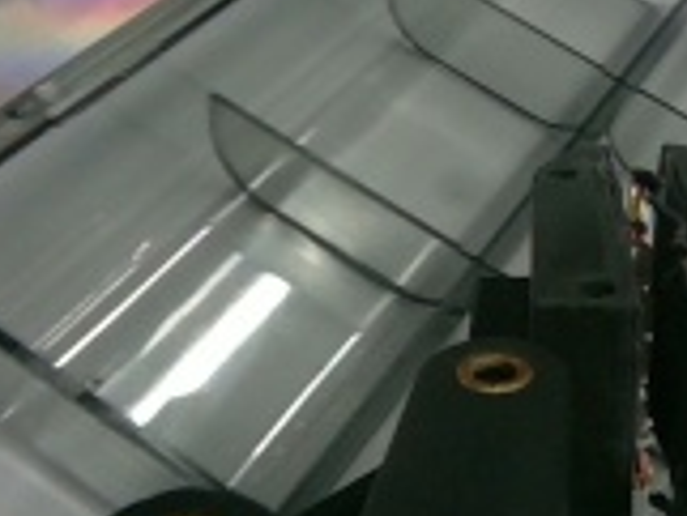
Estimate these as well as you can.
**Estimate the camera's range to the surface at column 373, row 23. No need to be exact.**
22 centimetres

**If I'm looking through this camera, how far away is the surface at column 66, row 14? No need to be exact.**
22 centimetres

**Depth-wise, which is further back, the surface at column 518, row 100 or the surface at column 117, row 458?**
The surface at column 518, row 100

